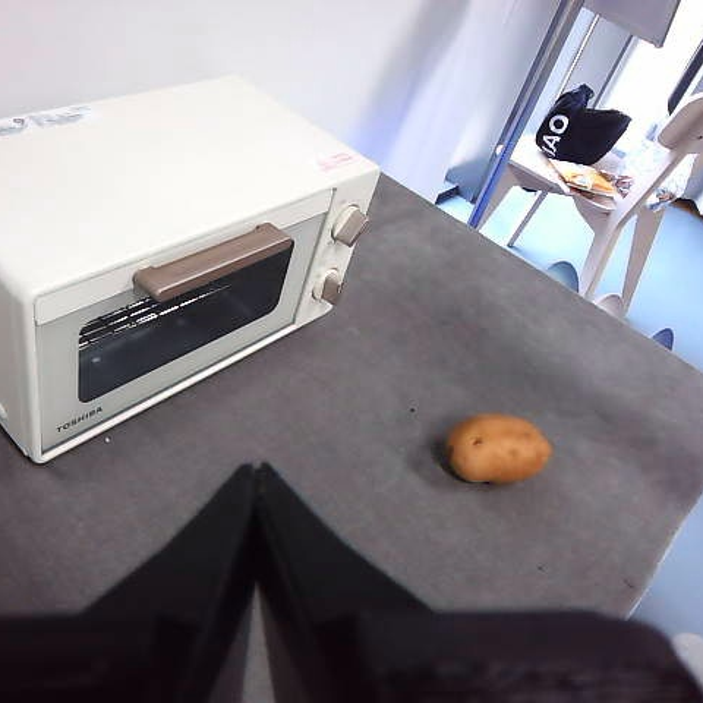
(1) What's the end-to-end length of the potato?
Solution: ~0.09 meters
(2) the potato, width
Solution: ~0.06 meters
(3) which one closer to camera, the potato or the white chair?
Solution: the potato
